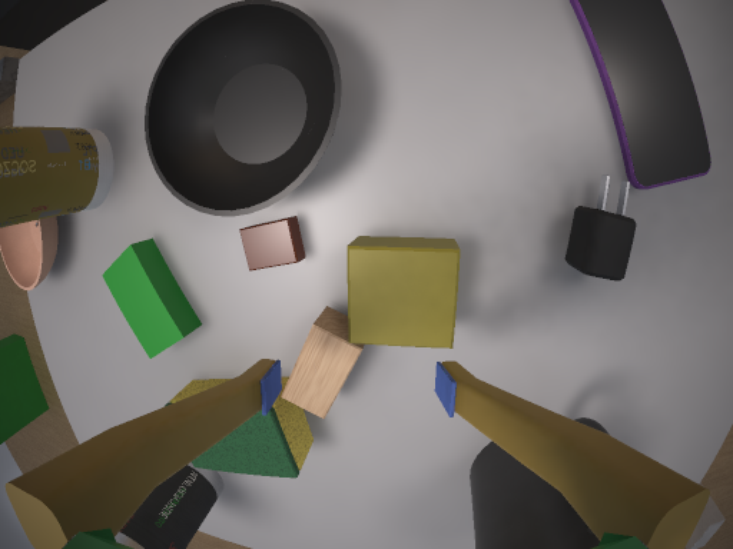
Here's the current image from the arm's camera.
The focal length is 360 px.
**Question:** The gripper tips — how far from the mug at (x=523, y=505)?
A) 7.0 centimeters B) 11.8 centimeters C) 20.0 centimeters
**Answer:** B

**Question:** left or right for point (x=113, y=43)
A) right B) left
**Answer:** B

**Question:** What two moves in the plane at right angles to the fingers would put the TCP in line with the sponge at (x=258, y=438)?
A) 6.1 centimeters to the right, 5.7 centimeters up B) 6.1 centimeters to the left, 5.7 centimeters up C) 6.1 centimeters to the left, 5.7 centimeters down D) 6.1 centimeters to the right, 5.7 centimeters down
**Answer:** C

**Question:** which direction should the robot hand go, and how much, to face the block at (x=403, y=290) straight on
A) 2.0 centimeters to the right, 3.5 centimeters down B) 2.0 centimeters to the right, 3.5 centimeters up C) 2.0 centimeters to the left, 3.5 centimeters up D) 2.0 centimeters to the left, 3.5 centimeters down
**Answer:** B

